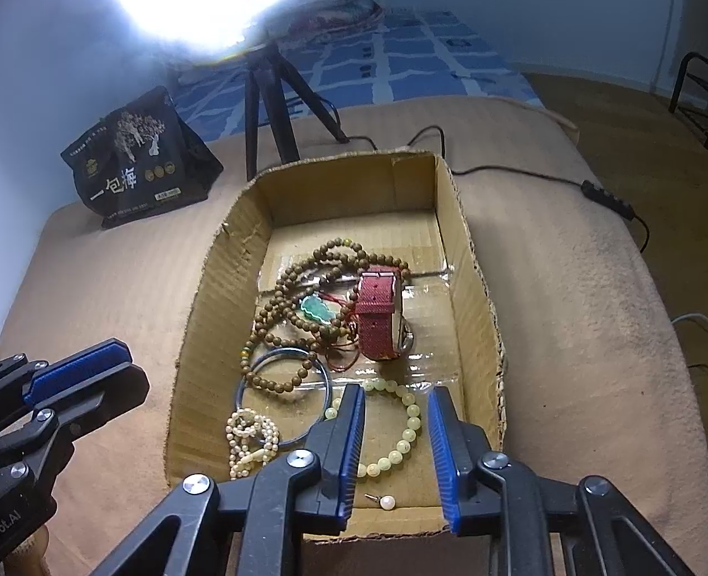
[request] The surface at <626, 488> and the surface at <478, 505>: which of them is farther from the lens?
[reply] The surface at <626, 488>
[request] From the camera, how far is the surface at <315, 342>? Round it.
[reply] Roughly 23 cm
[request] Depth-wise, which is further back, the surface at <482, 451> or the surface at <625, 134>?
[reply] The surface at <625, 134>
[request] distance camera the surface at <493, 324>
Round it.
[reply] Roughly 16 cm
